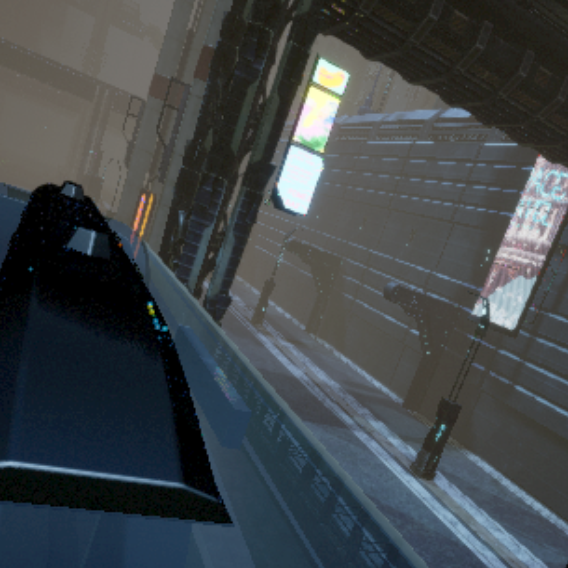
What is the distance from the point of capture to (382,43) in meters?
14.5

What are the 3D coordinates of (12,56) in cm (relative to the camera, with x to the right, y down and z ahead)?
(-2440, -1990, 6011)

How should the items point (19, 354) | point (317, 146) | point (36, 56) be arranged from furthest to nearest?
point (36, 56)
point (317, 146)
point (19, 354)

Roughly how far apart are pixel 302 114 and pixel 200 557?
1136 centimetres

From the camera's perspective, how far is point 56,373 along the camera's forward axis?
143 centimetres

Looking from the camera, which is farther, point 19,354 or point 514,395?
point 514,395

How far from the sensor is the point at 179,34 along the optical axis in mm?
31658

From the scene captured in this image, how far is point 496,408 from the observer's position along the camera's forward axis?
71.1ft

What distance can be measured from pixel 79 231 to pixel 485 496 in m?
17.7

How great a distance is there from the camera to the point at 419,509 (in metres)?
14.6

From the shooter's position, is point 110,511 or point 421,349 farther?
point 421,349

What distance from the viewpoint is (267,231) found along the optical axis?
163 ft

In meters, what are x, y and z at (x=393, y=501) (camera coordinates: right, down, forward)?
(2.86, 5.67, 14.57)

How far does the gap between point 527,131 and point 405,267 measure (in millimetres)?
13638

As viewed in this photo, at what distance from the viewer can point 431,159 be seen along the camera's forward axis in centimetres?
3086

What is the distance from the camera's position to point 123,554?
115 inches

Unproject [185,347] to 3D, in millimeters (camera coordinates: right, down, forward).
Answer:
(-790, 547, 4902)

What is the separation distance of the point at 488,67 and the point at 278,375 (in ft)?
44.3

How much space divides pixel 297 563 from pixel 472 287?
17194 millimetres

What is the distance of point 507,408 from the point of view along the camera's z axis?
21.2 meters

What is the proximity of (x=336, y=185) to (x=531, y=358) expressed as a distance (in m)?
22.1

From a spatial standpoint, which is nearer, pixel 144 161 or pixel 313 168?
pixel 313 168

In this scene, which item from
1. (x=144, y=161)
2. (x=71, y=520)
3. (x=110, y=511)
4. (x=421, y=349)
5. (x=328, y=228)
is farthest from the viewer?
(x=328, y=228)
